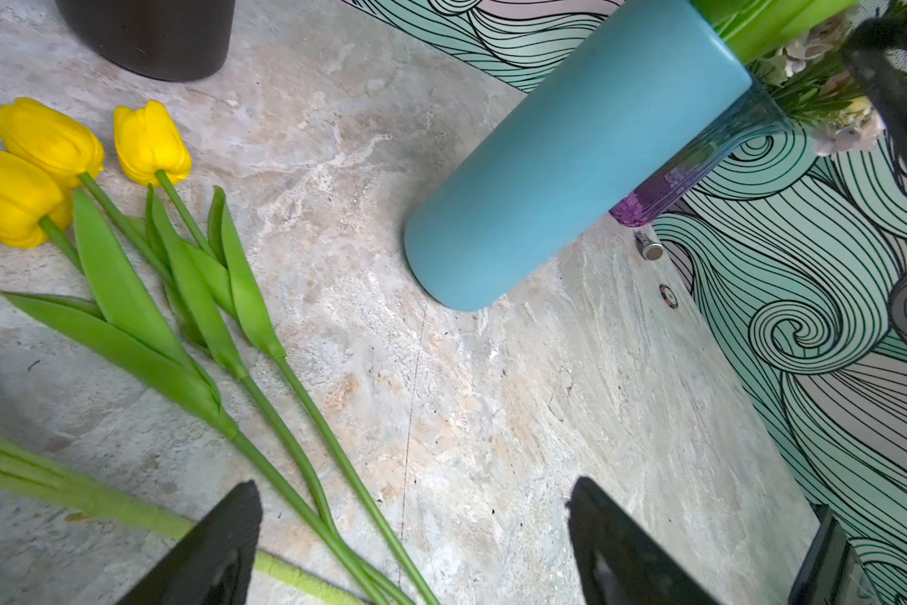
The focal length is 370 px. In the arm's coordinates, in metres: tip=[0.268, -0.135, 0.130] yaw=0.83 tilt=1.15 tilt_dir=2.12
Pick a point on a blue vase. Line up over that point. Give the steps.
Blue vase: at (651, 78)
Where the gripper would land: (282, 522)
Offset right in the image ≈ 0.094 m
Offset up in the image ≈ 0.163 m
Image right, in the arm's axes = (cos(yaw), sin(yaw)) = (cos(0.83), sin(0.83)) = (0.675, 0.738)
Image up, in the arm's axes = (-sin(yaw), cos(yaw)) = (-0.738, 0.675)
Move = offset right × image right + offset up × image up = 0.094 × (0.675, 0.738) + 0.163 × (-0.738, 0.675) = (-0.057, 0.179) m
New position = tip + move = (0.268, -0.135) + (-0.057, 0.179) = (0.211, 0.044) m
Distance to move = √((-0.057)² + 0.179²) = 0.188 m
Lined up already (within 0.02 m)? 0.188 ≥ 0.02, so no
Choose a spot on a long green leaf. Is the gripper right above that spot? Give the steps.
Long green leaf: at (121, 295)
Where the gripper would land: (282, 522)
Offset right in the image ≈ -0.096 m
Offset up in the image ≈ 0.081 m
Image right, in the arm's axes = (cos(yaw), sin(yaw)) = (cos(0.83), sin(0.83)) = (0.675, 0.738)
Image up, in the arm's axes = (-sin(yaw), cos(yaw)) = (-0.738, 0.675)
Move = offset right × image right + offset up × image up = -0.096 × (0.675, 0.738) + 0.081 × (-0.738, 0.675) = (-0.125, -0.016) m
New position = tip + move = (0.268, -0.135) + (-0.125, -0.016) = (0.143, -0.151) m
Distance to move = √((-0.125)² + (-0.016)²) = 0.126 m
Lined up (within 0.02 m)? 0.126 ≥ 0.02, so no
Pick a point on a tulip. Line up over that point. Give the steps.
Tulip: at (43, 136)
Where the gripper would land: (282, 522)
Offset right in the image ≈ -0.151 m
Offset up in the image ≈ 0.144 m
Image right, in the arm's axes = (cos(yaw), sin(yaw)) = (cos(0.83), sin(0.83)) = (0.675, 0.738)
Image up, in the arm's axes = (-sin(yaw), cos(yaw)) = (-0.738, 0.675)
Move = offset right × image right + offset up × image up = -0.151 × (0.675, 0.738) + 0.144 × (-0.738, 0.675) = (-0.208, -0.014) m
New position = tip + move = (0.268, -0.135) + (-0.208, -0.014) = (0.060, -0.149) m
Distance to move = √((-0.208)² + (-0.014)²) = 0.208 m
Lined up already (within 0.02 m)? 0.208 ≥ 0.02, so no
